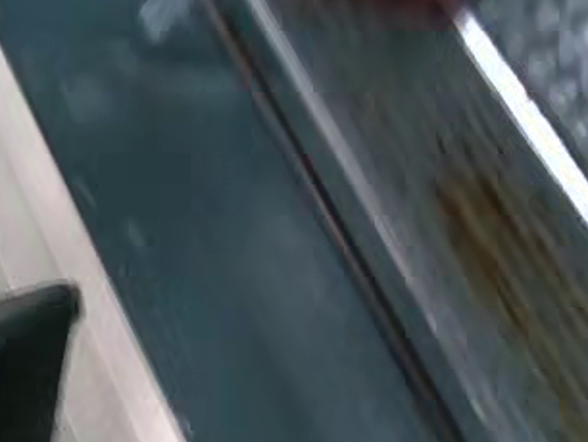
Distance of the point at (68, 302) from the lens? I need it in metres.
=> 0.097 m
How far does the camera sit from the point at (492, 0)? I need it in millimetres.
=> 288 mm
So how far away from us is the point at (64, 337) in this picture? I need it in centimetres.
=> 9.3 cm
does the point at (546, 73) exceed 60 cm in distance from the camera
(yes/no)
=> no
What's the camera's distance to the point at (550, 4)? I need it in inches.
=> 11.0 in
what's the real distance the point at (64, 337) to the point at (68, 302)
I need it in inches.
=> 0.2 in
